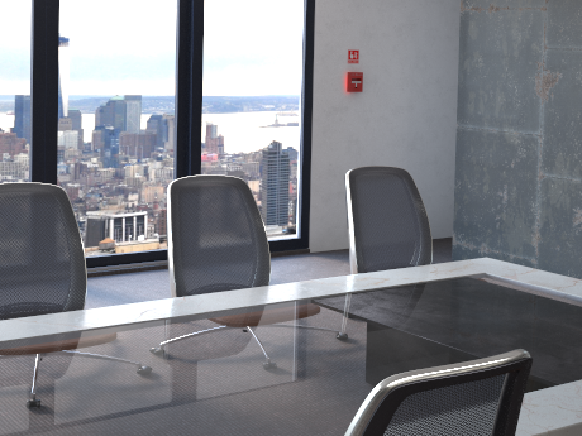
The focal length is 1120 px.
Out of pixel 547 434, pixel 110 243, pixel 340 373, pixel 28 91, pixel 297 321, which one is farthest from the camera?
pixel 110 243

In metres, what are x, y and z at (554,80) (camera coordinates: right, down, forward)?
(1.97, -1.02, 8.21)

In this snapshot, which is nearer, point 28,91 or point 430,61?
point 28,91

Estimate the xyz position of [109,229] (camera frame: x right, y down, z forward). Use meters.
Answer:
(-1.36, 0.08, 8.62)

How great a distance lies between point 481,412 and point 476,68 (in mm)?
6806

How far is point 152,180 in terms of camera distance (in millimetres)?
8759

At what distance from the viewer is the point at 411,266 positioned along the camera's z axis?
5.51 metres

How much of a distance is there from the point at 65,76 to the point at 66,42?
0.25 metres

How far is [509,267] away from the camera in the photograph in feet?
17.0

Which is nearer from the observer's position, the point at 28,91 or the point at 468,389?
the point at 468,389

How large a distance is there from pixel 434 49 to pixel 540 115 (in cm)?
193

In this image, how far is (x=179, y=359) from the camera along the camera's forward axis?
144 inches

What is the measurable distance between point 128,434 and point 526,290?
2.25m

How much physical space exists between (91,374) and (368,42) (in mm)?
6555

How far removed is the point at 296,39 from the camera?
923 cm

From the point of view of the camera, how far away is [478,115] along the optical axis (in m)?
8.92

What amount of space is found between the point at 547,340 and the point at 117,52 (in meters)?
5.29

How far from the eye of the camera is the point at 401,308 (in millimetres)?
4363

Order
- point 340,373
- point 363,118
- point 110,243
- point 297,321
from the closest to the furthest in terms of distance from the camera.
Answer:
point 340,373
point 297,321
point 110,243
point 363,118

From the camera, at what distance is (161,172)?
8789 millimetres

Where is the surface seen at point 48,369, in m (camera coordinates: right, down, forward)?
(-0.73, 0.45, 3.54)

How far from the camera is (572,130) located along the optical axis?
8.10 meters

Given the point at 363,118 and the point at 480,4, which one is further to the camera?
the point at 363,118
